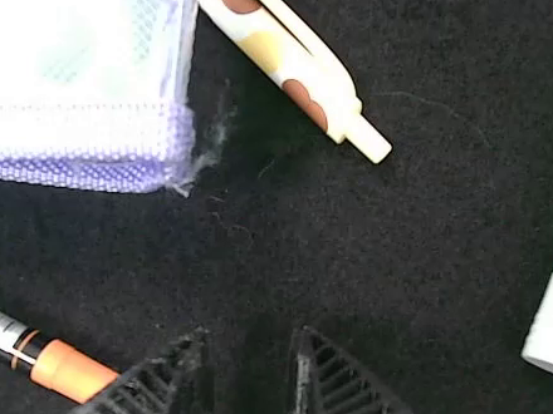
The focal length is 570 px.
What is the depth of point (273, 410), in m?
0.14
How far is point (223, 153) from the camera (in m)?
0.15
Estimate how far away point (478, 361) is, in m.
0.14
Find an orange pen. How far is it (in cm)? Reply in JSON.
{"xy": [38, 355], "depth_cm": 13.2}
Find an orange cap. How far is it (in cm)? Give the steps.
Pixel: (63, 370)
Edge pixels: (63, 395), (83, 354)
Apparent span = √((83 - 63)² + (395 - 354)²) = 46 px
Actual span ≈ 1.0 cm
Depth = focal length · actual span / apparent span = 570 · 1.0 / 46 = 12.4 cm
